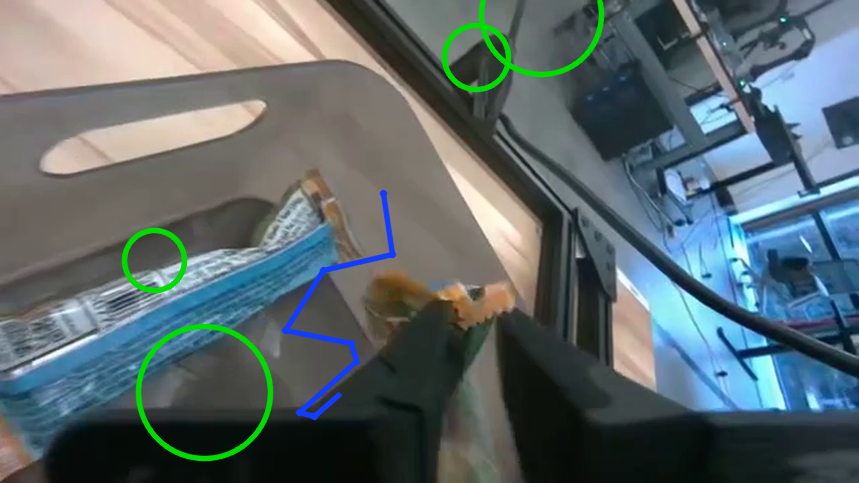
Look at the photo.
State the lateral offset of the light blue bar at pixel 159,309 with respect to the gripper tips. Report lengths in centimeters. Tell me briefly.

Should be 9.0 cm left.

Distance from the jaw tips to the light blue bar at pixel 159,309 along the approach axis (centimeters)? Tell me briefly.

About 1.8 cm, forward only.

